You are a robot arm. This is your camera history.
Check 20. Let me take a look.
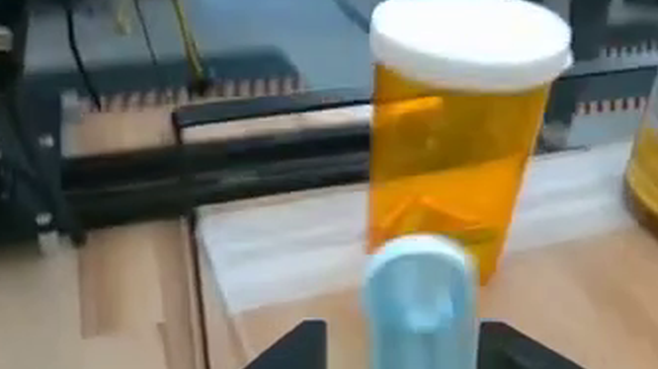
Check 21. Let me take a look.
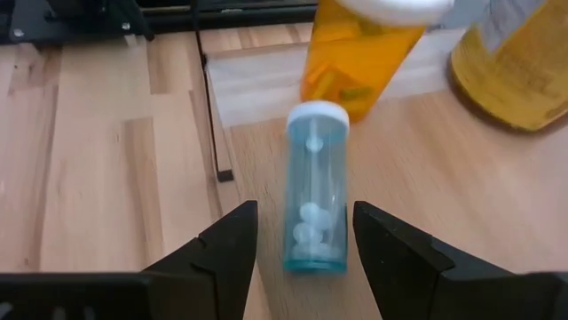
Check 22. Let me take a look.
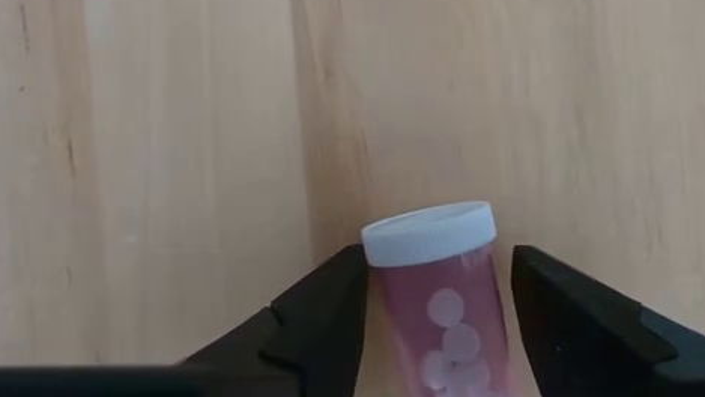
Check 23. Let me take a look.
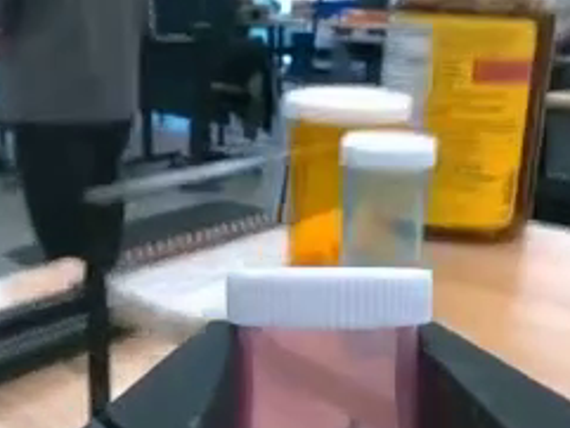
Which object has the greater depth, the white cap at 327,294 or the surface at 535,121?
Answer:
the surface at 535,121
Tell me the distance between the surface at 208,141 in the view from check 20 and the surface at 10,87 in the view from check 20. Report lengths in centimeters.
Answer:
about 22.1 centimetres
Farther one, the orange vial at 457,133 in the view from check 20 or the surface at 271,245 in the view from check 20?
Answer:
the surface at 271,245 in the view from check 20
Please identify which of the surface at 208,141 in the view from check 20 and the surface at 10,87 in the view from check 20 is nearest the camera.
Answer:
the surface at 10,87 in the view from check 20
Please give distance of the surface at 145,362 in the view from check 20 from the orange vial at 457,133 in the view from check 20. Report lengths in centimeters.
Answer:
about 25.4 centimetres
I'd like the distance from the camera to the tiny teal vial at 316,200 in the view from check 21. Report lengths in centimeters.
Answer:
about 10.4 centimetres
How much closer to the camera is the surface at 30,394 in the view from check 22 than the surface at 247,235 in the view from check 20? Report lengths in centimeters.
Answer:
14.7 centimetres
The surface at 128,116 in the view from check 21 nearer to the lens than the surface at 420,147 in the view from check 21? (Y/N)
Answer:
N
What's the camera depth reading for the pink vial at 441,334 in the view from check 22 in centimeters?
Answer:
about 9.8 centimetres
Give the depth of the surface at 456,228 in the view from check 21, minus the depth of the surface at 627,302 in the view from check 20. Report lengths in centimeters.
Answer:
-4.4 centimetres
